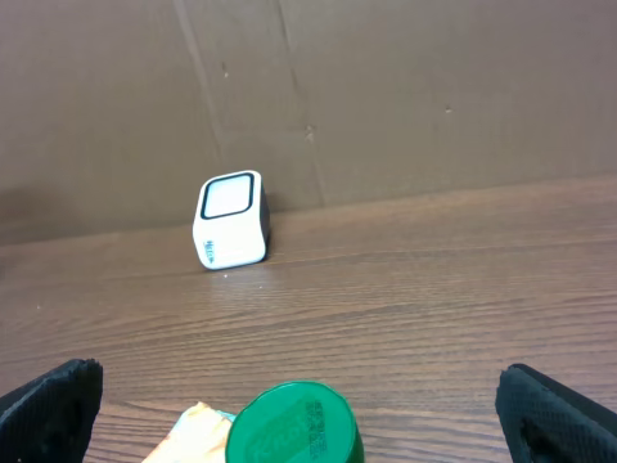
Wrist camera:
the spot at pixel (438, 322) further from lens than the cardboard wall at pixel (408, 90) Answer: nope
